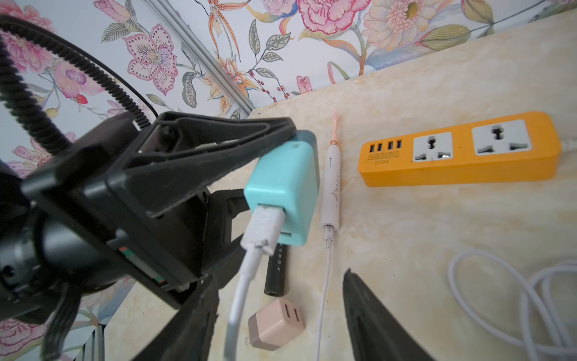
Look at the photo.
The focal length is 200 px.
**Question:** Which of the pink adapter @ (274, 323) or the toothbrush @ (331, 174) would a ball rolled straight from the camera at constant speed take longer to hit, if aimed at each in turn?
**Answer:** the toothbrush

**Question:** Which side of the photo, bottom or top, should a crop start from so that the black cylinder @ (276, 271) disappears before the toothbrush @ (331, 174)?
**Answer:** bottom

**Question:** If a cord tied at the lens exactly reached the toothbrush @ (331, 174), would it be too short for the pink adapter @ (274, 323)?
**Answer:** no

